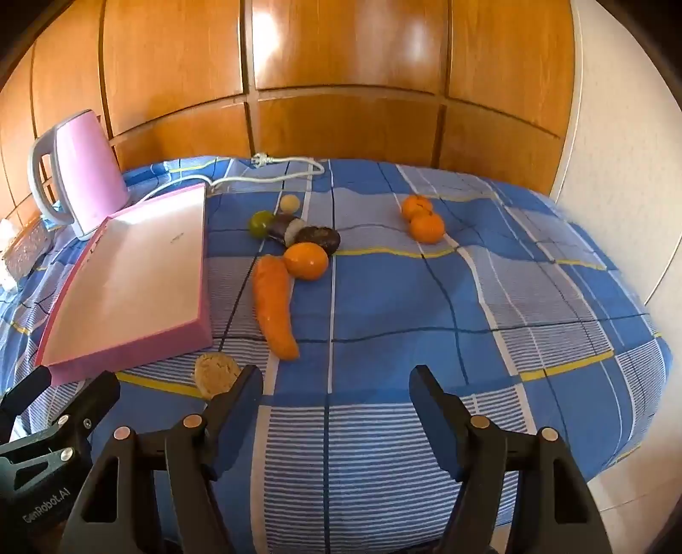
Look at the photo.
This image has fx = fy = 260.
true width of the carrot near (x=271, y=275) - 2.5 centimeters
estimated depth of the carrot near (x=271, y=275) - 20.3 centimeters
